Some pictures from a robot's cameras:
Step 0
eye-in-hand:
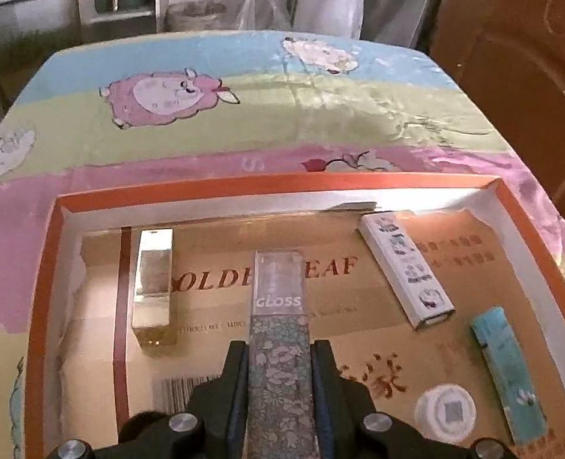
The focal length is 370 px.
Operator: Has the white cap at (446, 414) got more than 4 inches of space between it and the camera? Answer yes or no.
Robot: Yes
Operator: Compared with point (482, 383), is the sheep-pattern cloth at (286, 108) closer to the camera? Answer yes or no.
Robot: No
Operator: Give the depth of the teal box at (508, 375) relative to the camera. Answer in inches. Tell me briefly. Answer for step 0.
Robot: Looks like 6.3 inches.
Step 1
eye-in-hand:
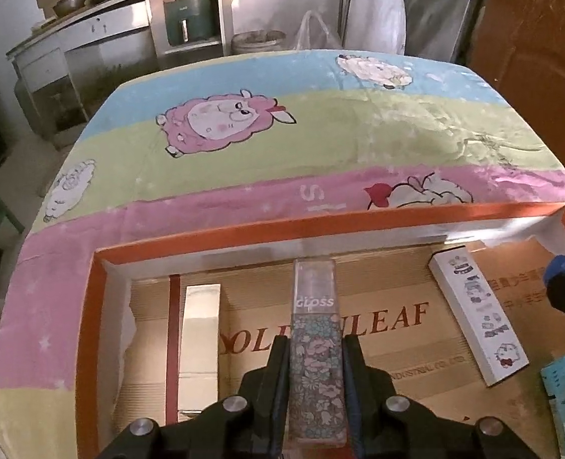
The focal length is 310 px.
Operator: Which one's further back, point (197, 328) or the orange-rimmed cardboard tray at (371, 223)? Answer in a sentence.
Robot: I'd go with the orange-rimmed cardboard tray at (371, 223).
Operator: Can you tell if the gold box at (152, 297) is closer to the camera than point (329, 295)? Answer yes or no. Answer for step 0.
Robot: Yes
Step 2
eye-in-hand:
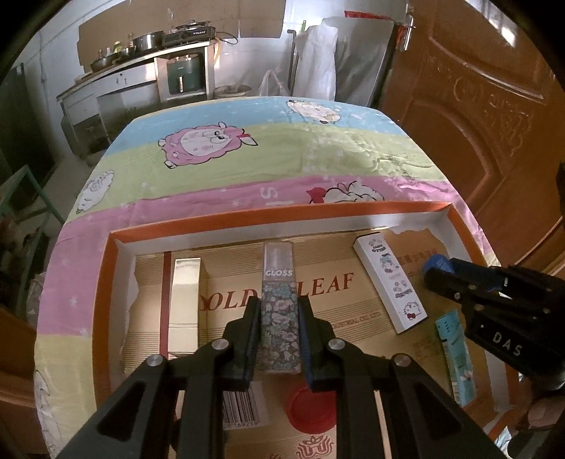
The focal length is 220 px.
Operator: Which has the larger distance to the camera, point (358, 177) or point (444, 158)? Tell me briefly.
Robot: Looks like point (444, 158).
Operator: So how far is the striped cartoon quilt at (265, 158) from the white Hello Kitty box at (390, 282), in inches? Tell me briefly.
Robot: Approximately 6.8 inches.
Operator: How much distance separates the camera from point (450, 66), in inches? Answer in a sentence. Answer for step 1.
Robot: It's roughly 14.6 inches from the lens.
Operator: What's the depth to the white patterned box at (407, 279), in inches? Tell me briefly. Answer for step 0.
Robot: Estimated at 7.5 inches.
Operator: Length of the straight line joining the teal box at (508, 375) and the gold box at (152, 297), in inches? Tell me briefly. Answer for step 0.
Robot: ~7.4 inches
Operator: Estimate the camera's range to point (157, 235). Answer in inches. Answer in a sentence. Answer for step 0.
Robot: I'd say 7.3 inches.
